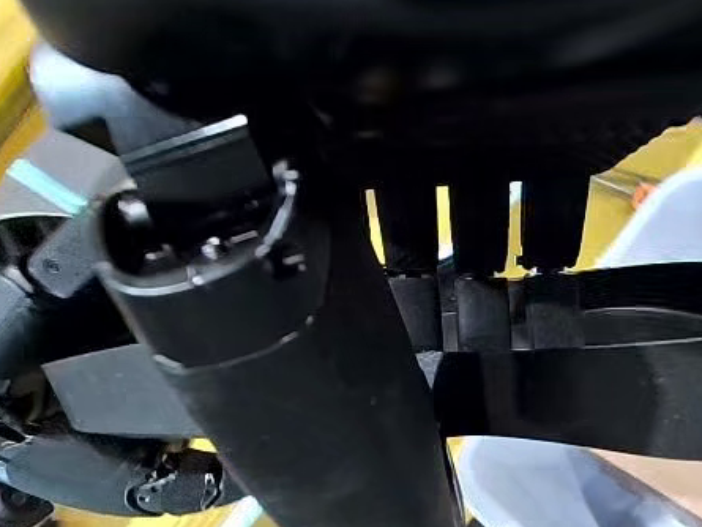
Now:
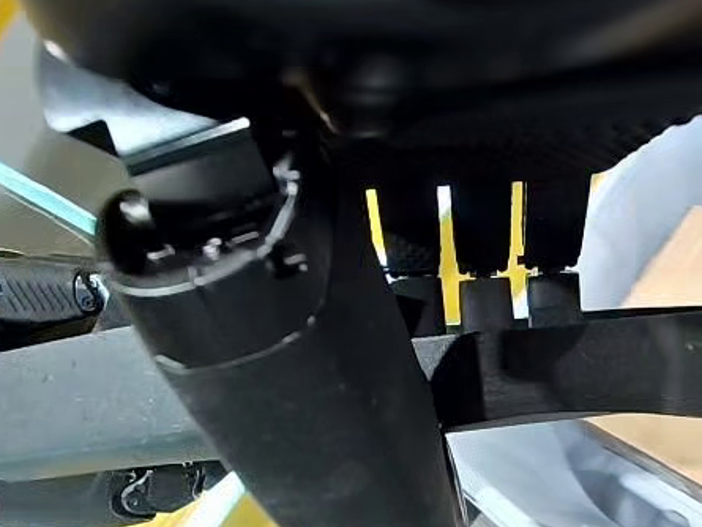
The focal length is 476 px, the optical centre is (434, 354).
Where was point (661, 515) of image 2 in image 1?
out of view
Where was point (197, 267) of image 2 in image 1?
on the gripper
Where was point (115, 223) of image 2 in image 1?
on the gripper
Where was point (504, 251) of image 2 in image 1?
on the gripper
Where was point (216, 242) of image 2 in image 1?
on the gripper
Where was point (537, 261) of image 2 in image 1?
on the gripper
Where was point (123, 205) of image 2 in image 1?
on the gripper
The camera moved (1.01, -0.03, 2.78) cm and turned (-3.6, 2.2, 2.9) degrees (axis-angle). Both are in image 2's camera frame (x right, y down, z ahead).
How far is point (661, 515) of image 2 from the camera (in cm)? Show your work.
Match in image 1: out of view, so can't triangulate
Estimated depth ~ 53.0 cm
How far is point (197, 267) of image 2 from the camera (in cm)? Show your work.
Match in image 1: it moves with the camera, so can't triangulate
Estimated depth ~ 5.0 cm
